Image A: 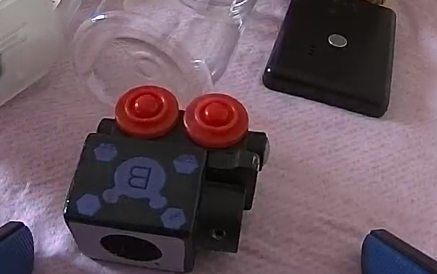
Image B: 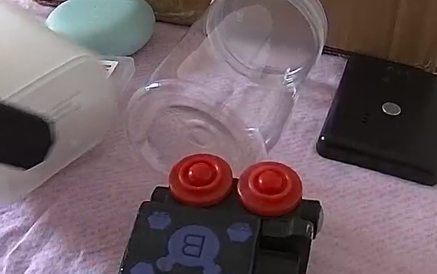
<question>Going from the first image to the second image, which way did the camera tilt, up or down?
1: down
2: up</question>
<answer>2</answer>
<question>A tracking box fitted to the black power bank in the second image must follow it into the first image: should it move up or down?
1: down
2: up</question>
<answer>2</answer>
